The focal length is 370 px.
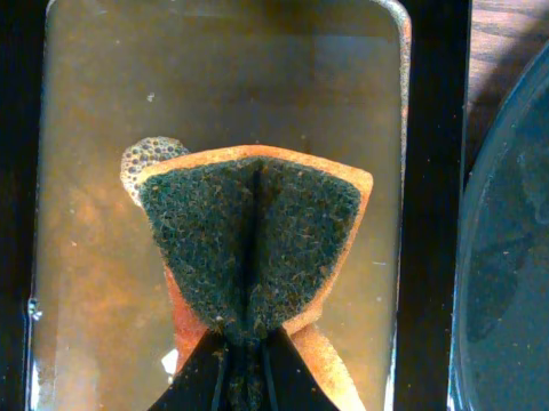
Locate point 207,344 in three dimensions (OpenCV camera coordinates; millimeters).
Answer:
(-14, 29, 75)

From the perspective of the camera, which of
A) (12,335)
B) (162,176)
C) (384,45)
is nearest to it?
(162,176)

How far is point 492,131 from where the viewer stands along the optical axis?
0.556 ft

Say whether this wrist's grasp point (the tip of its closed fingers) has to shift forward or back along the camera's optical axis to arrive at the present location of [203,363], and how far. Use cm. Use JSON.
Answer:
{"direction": "back", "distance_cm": 2.8}

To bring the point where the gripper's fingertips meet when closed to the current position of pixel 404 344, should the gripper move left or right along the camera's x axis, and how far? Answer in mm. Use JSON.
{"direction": "right", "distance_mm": 68}

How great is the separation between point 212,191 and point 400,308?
5.13 inches

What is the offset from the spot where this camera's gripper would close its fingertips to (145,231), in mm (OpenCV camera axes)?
(-52, -22, 77)

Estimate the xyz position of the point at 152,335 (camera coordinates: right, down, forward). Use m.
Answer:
(-0.058, 0.062, 0.173)

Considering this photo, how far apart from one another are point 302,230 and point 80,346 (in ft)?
0.470

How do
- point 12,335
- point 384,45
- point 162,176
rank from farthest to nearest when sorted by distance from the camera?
point 384,45
point 12,335
point 162,176

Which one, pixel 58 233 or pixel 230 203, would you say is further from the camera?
pixel 58 233

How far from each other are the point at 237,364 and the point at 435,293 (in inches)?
4.19

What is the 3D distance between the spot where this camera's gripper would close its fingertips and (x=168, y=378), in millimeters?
102

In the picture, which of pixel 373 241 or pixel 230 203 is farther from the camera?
pixel 373 241

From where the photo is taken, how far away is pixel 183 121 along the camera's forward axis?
173 mm

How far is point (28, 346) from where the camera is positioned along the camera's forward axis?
16.4 centimetres

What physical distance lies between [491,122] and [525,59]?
0.115ft

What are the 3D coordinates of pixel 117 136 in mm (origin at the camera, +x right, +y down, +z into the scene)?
(-75, -33, 170)

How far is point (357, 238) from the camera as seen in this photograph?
18.1cm

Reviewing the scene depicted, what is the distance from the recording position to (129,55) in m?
0.170

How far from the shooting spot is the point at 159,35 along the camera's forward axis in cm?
17.2

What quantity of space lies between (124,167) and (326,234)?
0.121m

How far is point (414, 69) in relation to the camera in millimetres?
178

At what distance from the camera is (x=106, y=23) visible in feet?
0.554

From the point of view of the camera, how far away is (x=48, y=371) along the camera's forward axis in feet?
0.549
